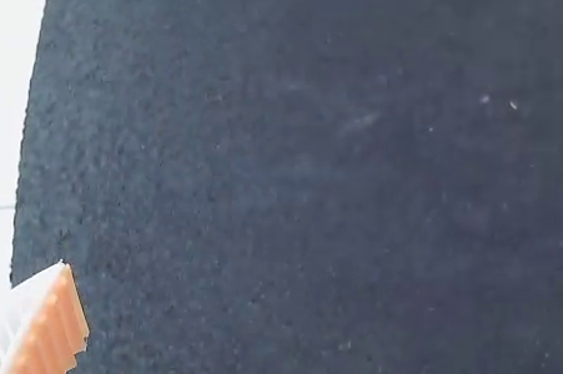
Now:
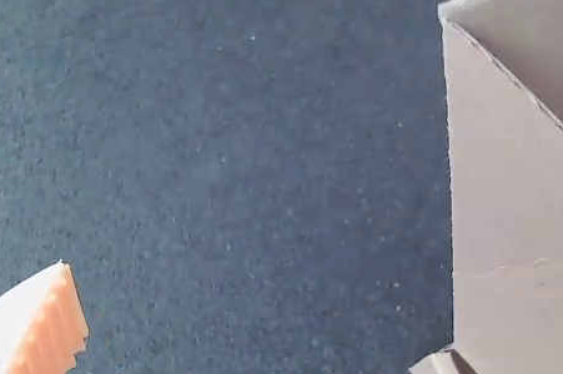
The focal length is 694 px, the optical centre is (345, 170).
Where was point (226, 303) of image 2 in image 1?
out of view
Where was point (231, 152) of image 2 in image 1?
out of view
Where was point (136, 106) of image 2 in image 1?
out of view
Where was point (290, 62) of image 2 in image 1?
out of view
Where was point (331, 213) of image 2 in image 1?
out of view
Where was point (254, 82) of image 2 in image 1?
out of view
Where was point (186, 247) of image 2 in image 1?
out of view
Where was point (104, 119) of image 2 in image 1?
out of view
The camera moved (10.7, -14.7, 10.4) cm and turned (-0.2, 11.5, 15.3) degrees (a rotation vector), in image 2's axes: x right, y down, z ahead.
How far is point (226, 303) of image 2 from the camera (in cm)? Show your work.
In image 1: out of view, so can't triangulate
Estimated depth ≈ 30.0 cm
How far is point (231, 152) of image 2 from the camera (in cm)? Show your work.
In image 1: out of view, so can't triangulate
Estimated depth ≈ 32.5 cm
